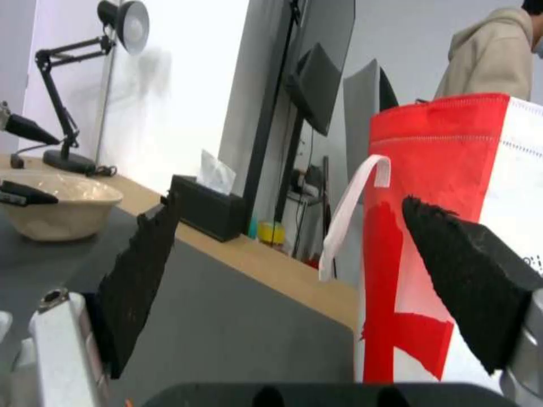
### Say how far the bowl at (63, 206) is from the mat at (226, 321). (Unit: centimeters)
30.2cm

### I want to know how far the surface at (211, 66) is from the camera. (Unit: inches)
38.0in

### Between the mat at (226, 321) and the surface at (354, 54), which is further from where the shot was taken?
the surface at (354, 54)

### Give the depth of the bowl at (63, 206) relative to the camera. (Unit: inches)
17.7in

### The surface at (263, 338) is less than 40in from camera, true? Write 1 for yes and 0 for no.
1

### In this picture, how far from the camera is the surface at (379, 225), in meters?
0.264m

